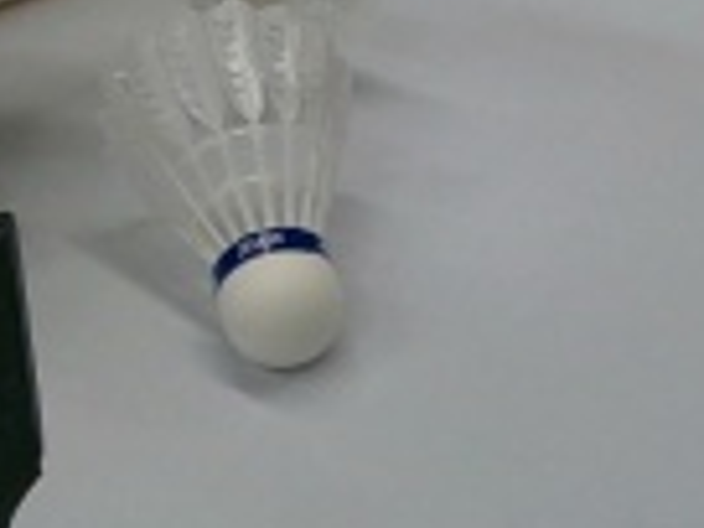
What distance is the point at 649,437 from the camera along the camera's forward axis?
0.697 feet

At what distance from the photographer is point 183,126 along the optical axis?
0.828 ft

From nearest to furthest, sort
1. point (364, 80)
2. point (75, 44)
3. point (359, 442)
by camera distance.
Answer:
1. point (359, 442)
2. point (364, 80)
3. point (75, 44)

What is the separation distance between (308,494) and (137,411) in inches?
1.75

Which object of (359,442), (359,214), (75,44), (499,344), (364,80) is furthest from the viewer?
(75,44)

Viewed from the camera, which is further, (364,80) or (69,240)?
(364,80)

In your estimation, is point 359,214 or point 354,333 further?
point 359,214

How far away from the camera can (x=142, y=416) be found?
0.762 ft

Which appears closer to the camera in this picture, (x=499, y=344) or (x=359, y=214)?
(x=499, y=344)

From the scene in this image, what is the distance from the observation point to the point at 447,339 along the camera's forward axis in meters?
0.243

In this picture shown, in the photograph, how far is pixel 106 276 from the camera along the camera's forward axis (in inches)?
10.87

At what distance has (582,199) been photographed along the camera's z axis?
287 mm

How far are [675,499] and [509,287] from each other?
0.235ft

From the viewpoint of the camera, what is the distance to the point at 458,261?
268mm

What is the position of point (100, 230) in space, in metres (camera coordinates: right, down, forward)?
(-0.063, -0.009, 0.295)

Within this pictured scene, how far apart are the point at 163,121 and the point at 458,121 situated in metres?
0.104

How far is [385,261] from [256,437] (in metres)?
0.064

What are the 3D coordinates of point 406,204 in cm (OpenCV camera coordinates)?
(1.5, -1.6, 29.1)

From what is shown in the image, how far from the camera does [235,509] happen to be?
209 millimetres

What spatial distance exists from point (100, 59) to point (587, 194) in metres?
0.184

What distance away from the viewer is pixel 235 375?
0.241 metres

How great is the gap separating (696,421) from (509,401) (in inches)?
1.44

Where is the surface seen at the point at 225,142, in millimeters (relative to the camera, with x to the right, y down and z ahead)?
(-27, -27, 248)
